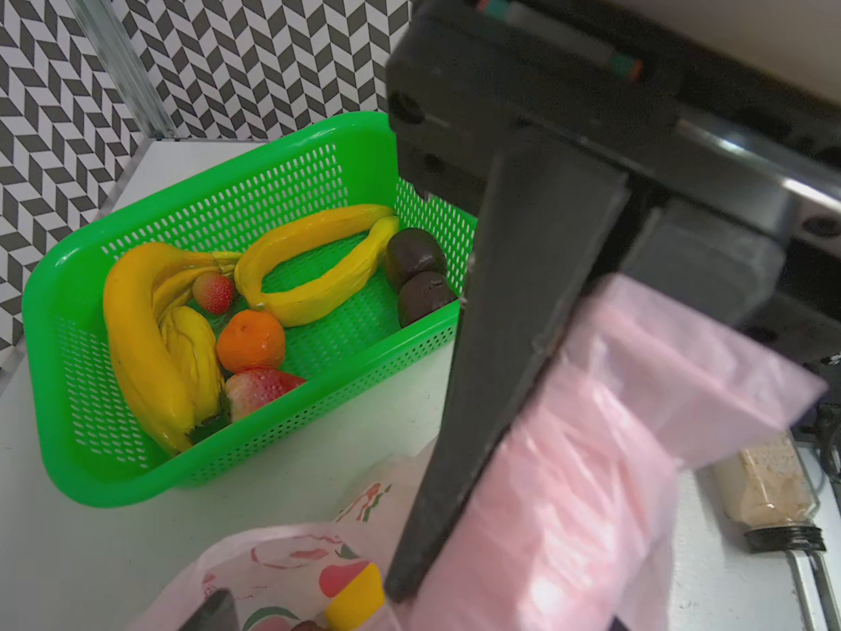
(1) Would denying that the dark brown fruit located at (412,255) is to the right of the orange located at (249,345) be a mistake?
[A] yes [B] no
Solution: A
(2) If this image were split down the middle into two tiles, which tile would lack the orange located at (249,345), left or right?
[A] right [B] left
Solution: A
